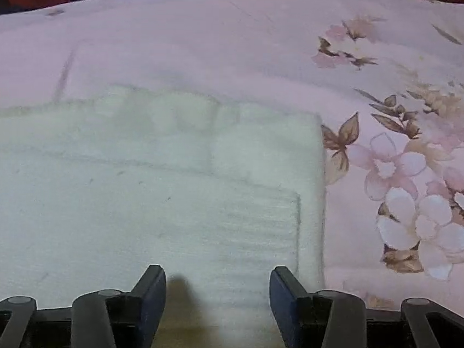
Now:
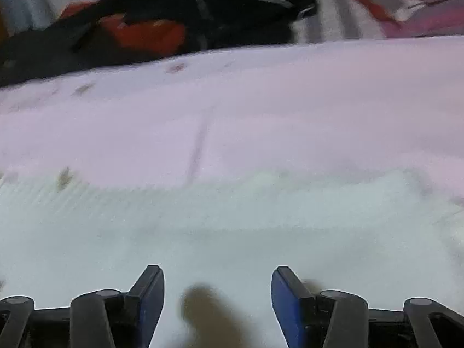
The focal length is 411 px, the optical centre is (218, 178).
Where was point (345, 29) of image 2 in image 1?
out of view
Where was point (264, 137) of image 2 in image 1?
[123, 63]
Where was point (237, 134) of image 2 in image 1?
[101, 62]
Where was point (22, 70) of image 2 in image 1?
out of view
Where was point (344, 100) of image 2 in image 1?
[200, 37]
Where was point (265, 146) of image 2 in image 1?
[123, 71]
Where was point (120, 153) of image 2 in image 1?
out of view
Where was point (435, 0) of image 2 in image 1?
out of view
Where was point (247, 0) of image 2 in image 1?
out of view
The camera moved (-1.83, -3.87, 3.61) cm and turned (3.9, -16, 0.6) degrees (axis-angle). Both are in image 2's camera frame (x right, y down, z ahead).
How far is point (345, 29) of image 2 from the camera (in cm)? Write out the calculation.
In image 1: out of view, so can't triangulate
Estimated depth ≈ 103.3 cm
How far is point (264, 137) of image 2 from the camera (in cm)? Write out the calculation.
In image 1: (123, 63)
Lens distortion: too large to triangulate
Estimated depth ≈ 28.5 cm
